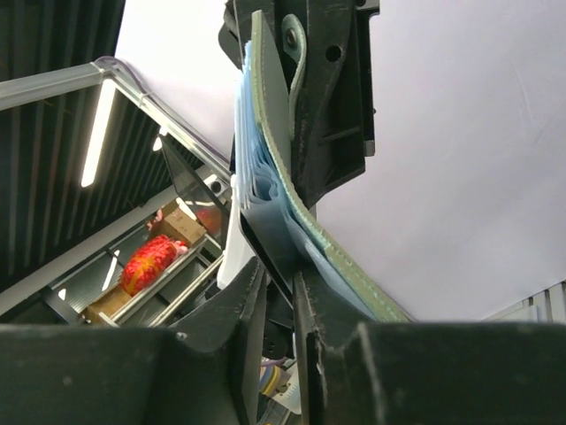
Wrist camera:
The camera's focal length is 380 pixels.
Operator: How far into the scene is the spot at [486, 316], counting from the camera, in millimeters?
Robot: approx. 723 mm
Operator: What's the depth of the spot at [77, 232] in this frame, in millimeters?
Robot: approx. 4019 mm
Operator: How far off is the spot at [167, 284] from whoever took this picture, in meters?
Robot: approx. 4.179 m
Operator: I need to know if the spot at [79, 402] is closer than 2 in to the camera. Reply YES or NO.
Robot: YES
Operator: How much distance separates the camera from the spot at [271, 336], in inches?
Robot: approx. 17.8 in
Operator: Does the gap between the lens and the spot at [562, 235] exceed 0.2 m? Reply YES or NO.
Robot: YES
